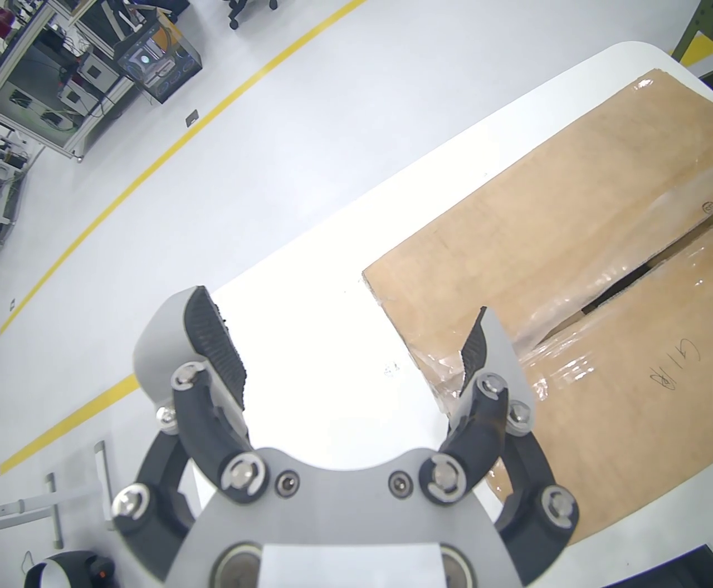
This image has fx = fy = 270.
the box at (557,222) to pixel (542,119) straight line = 0.30 m
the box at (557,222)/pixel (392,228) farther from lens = Pixel (392,228)
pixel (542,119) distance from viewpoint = 0.37 m
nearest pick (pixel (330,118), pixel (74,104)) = Pixel (330,118)
